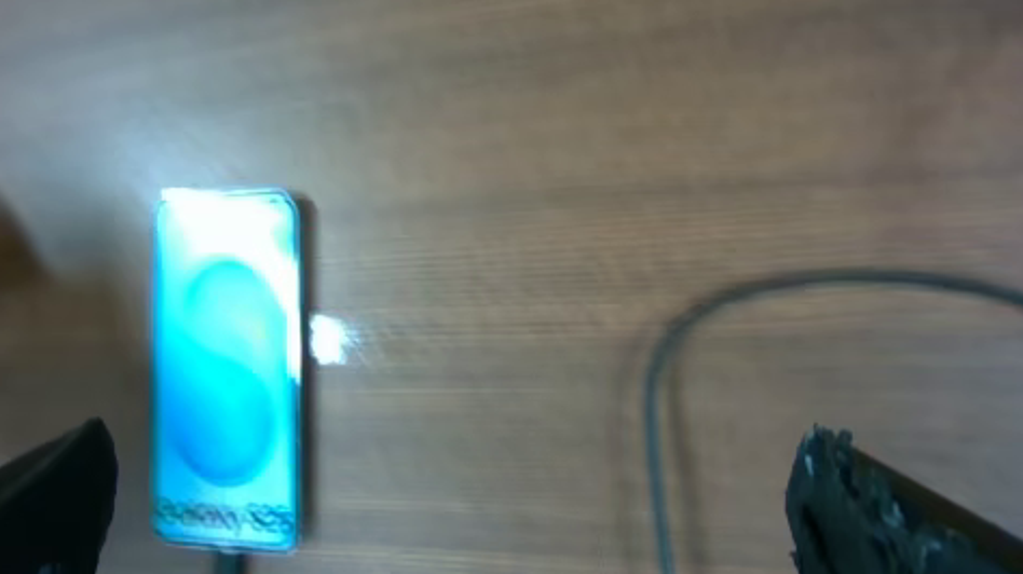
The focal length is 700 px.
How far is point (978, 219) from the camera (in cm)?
24.1
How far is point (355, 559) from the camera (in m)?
0.278
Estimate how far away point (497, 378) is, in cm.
27.3
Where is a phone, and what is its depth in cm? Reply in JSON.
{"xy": [227, 260], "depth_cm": 30.3}
